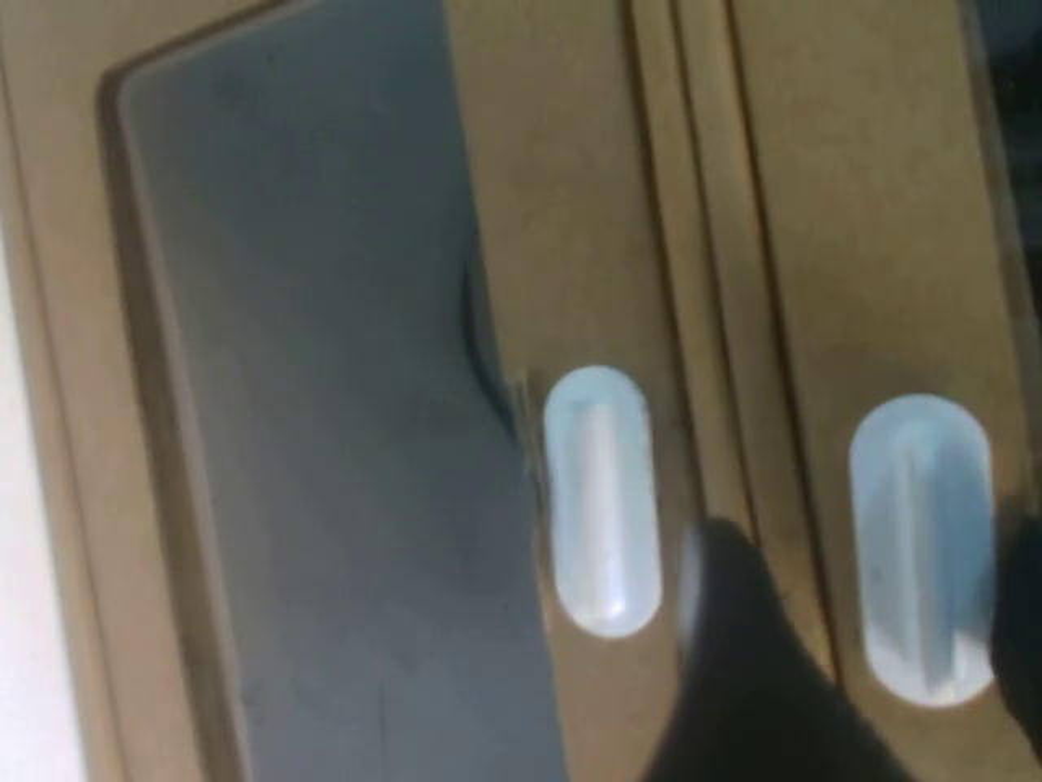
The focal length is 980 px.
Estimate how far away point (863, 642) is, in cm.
11.5
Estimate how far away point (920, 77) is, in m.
0.11
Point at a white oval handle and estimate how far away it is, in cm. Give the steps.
Location: (920, 546)
Opposite edges: (915, 394), (937, 706)
Span in pixels = √((937 - 915)² + (706 - 394)²) = 313 px
True span ≈ 3.5 cm
Distance = focal length · true span / span in pixels = 980 · 3.5 / 313 = 11.0 cm
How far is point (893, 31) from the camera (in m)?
0.11
